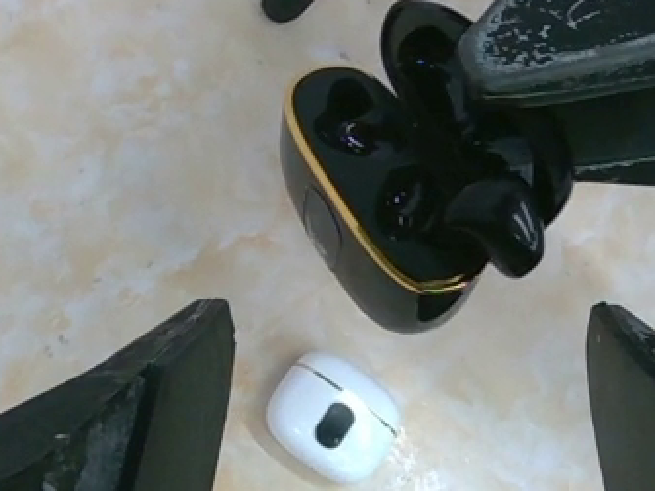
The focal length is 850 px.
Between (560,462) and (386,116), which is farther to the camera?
(560,462)

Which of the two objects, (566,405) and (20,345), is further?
(566,405)

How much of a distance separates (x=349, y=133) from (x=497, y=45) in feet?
0.108

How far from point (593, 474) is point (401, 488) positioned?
9.8cm

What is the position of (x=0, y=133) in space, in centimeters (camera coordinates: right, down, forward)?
(-13.9, -4.8, 37.3)

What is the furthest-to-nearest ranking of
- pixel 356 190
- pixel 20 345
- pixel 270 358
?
pixel 270 358 → pixel 20 345 → pixel 356 190

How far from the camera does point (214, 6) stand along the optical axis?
41.9 cm

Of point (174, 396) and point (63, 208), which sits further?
point (63, 208)

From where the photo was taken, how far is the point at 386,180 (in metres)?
0.154

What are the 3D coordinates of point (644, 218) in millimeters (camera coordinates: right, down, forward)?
(175, -15, 452)

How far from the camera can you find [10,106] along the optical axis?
1.239 feet

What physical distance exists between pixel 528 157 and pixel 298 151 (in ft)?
0.138

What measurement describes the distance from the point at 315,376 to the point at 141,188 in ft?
0.375

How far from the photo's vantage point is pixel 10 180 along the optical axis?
368 mm

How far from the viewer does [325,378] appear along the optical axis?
0.355 metres

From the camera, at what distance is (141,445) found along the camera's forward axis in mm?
102

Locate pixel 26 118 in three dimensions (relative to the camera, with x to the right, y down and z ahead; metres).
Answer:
(-0.130, -0.055, 0.378)

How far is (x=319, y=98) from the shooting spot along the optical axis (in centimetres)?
15.9

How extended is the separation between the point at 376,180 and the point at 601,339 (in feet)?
0.160

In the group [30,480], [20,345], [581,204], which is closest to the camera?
[30,480]

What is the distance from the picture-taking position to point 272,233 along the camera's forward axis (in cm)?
39.2

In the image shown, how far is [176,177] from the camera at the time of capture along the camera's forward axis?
0.388 meters

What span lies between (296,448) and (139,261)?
10.4cm
